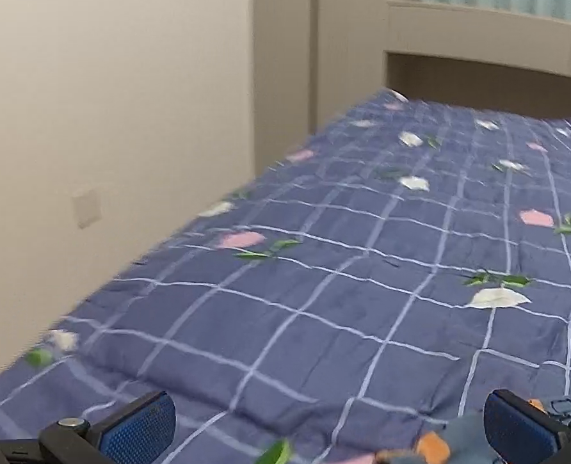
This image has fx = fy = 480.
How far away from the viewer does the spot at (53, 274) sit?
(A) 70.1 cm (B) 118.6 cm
B
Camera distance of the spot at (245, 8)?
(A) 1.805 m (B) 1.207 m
A
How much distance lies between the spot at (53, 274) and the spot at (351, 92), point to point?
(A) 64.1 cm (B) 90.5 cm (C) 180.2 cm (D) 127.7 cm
D
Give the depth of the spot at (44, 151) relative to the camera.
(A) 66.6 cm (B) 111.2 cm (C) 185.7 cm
B
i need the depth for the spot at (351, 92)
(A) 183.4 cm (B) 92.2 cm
A
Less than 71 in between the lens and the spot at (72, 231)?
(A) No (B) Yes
B
